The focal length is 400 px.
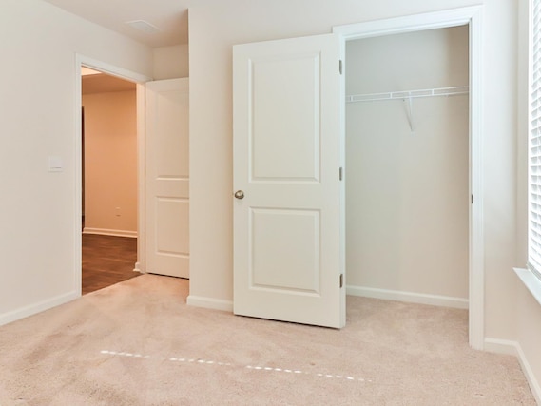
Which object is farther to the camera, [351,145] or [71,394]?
[351,145]

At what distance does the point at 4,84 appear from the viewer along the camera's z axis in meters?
2.83

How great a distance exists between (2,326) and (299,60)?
108 inches

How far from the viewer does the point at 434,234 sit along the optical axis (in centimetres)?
330

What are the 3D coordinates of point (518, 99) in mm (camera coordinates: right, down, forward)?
(1418, -593, 2312)

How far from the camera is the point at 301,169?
2795mm

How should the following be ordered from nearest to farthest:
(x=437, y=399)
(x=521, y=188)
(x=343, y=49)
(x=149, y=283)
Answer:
(x=437, y=399), (x=521, y=188), (x=343, y=49), (x=149, y=283)

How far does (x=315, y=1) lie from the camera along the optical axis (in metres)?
2.81

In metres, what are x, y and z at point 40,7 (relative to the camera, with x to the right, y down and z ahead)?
(-1.77, -1.51, 3.08)

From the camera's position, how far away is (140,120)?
14.1 feet

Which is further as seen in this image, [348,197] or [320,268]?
[348,197]

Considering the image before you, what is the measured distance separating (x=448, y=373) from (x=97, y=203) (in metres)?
6.37

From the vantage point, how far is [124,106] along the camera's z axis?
672cm

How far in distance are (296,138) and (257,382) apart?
1.58m

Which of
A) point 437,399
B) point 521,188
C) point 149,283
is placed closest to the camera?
point 437,399

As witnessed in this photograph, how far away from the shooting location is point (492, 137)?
2395 mm

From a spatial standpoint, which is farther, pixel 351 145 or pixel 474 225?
pixel 351 145

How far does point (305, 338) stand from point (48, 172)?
236cm

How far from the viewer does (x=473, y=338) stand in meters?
2.46

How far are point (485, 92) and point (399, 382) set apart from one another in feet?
5.65

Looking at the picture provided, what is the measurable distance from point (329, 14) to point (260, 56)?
55cm

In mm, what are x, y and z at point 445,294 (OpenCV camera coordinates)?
(1419, 741, 3278)

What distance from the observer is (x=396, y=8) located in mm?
2622
